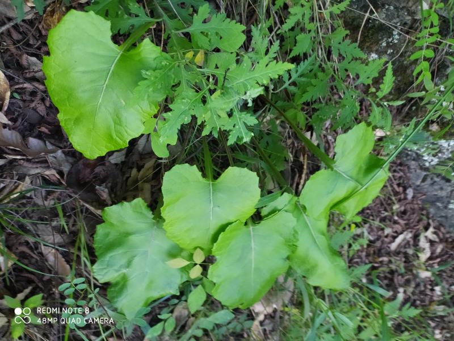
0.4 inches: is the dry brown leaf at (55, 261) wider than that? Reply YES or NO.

YES

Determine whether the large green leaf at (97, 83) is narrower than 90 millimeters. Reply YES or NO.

NO

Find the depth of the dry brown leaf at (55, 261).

71 centimeters

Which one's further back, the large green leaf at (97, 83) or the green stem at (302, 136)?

the green stem

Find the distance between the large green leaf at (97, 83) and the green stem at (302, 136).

33 centimeters

